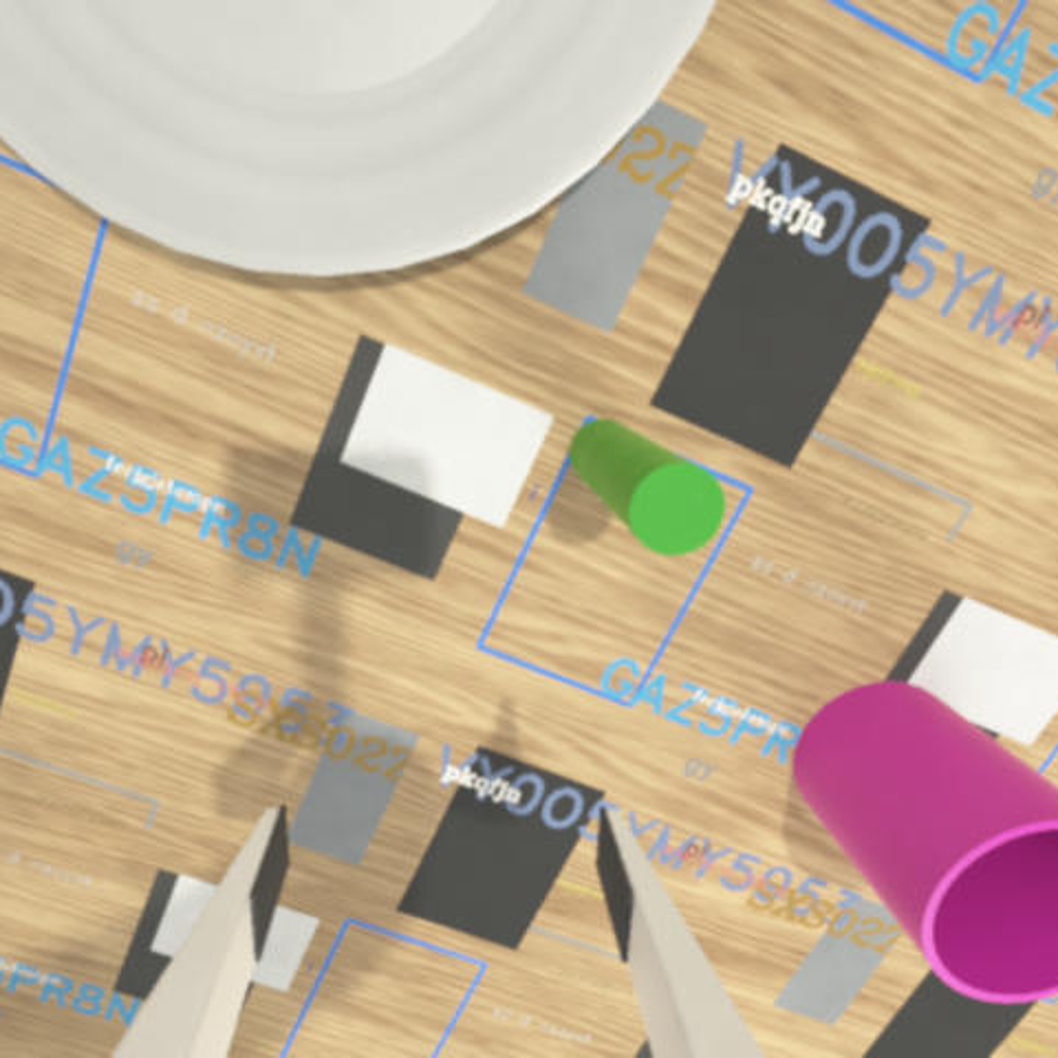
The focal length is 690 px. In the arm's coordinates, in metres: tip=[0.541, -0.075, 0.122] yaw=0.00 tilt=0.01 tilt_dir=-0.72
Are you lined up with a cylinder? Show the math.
Cylinder: at (649, 488)
Spot straight below the gripper: (444, 626)
Gap right in the picture ≈ 0.050 m
Gap up in the picture ≈ 0.077 m
Picture right, in the arm's axes = (cos(yaw), sin(yaw)) = (cos(0.00), sin(0.00)) = (1.000, 0.000)
Picture up, in the arm's axes = (-sin(yaw), cos(yaw)) = (0.000, 1.000)
Move = gap right · picture right + gap up · picture up = 0.050 · (1.000, 0.000) + 0.077 · (0.000, 1.000) = (0.050, 0.077) m
Target = tip + move = (0.541, -0.075) + (0.050, 0.077) = (0.591, 0.002) m
Length of the move = √(0.050² + 0.077²) = 0.092 m
Lined up (within 0.02 m)? 0.092 ≥ 0.02, so no
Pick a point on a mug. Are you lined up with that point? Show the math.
Mug: at (948, 810)
Spot straight below the gripper: (444, 626)
Gap right in the picture ≈ 0.162 m
Gap up in the picture ≈ -0.031 m
Picture right, in the arm's axes = (cos(yaw), sin(yaw)) = (cos(0.00), sin(0.00)) = (1.000, 0.000)
Picture up, in the arm's axes = (-sin(yaw), cos(yaw)) = (0.000, 1.000)
Move = gap right · picture right + gap up · picture up = 0.162 · (1.000, 0.000) + (-0.031) · (0.000, 1.000) = (0.162, -0.031) m
Target = tip + move = (0.541, -0.075) + (0.162, -0.031) = (0.703, -0.106) m
Length of the move = √(0.162² + (-0.031)²) = 0.165 m
Lined up (within 0.02 m)? 0.165 ≥ 0.02, so no
